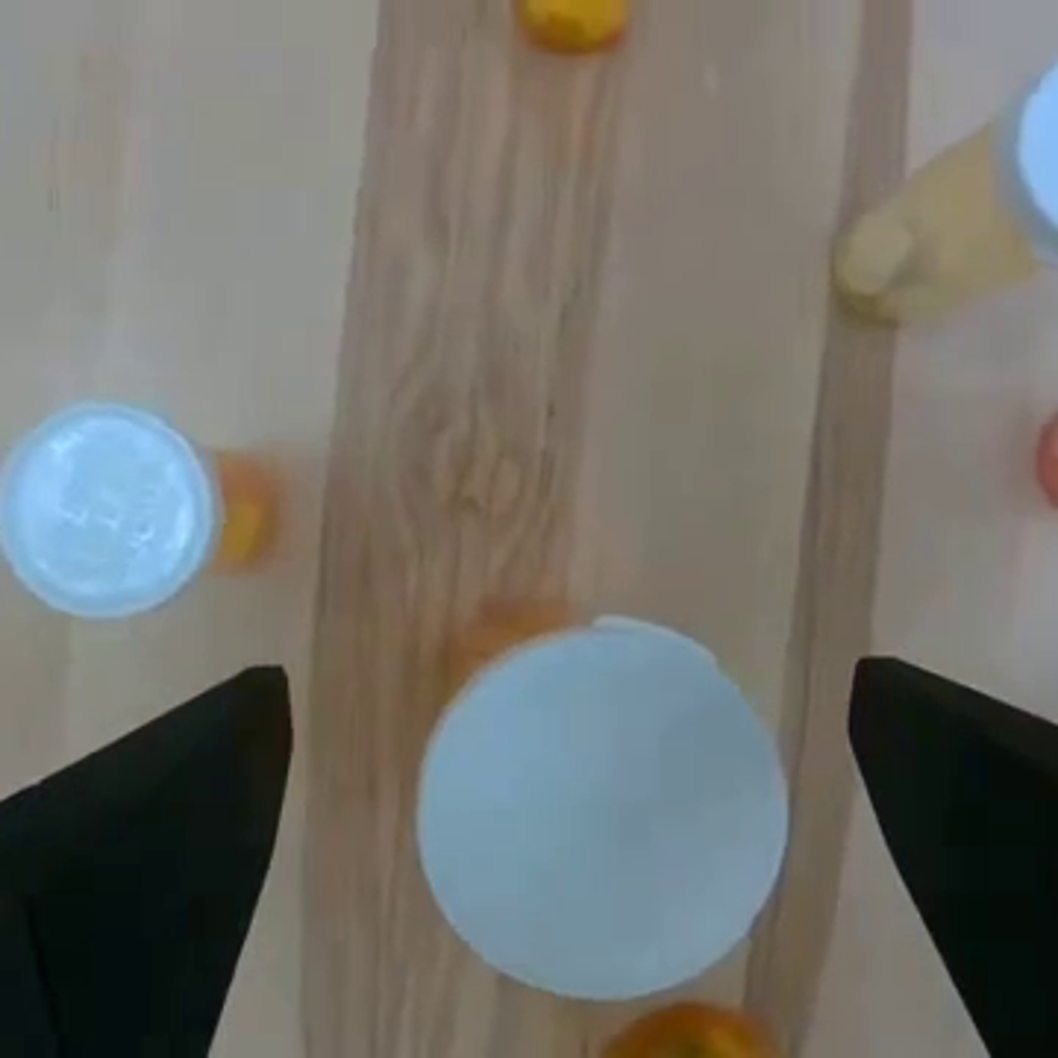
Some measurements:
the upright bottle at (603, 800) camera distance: 11.5 cm
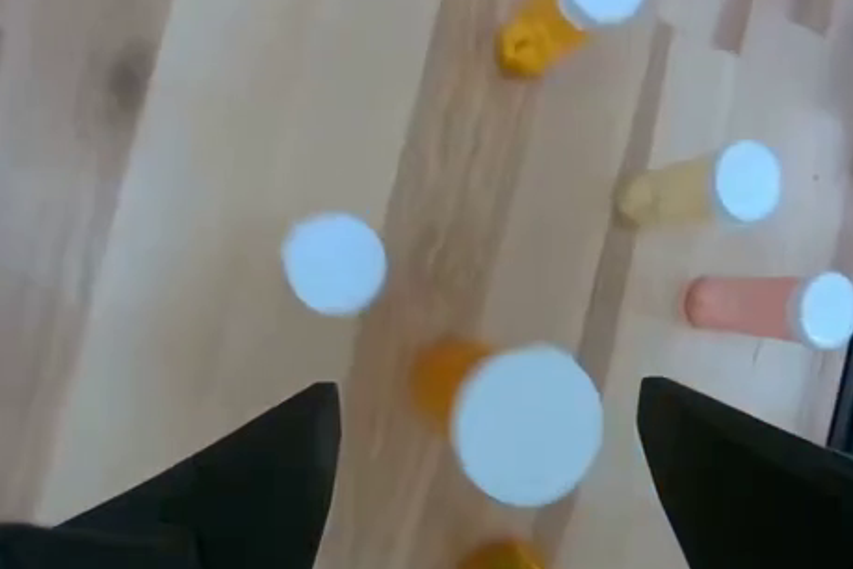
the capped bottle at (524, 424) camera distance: 17.0 cm
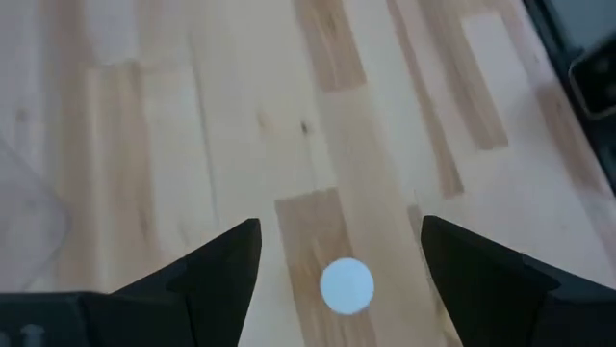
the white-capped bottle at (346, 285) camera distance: 16.0 cm
